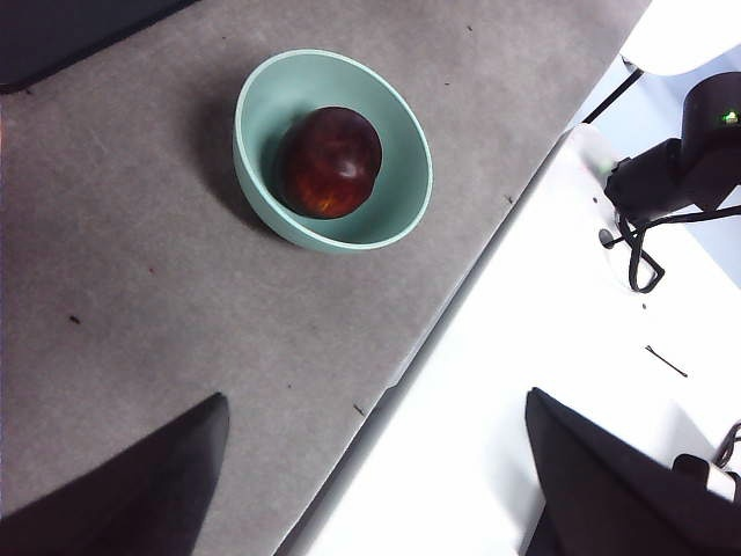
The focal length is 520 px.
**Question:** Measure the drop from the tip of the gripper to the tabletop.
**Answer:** The tool tip's height over the tabletop is 7.0 inches.

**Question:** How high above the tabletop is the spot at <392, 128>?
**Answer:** The spot at <392, 128> is 1.5 inches above the tabletop.

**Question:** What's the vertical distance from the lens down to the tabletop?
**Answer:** The lens's height over the tabletop is 11.4 inches.

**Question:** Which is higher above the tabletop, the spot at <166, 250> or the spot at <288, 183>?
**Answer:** Of the spot at <166, 250> and the spot at <288, 183>, the spot at <288, 183> is higher.

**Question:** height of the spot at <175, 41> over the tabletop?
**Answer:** Measured up from the tabletop, the spot at <175, 41> is at 0.0 inches.

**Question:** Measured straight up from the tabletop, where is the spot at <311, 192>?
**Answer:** Relative to the tabletop, the height of the spot at <311, 192> is 1.4 inches.

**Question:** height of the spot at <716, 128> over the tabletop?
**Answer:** Measured up from the tabletop, the spot at <716, 128> is at 4.7 inches.

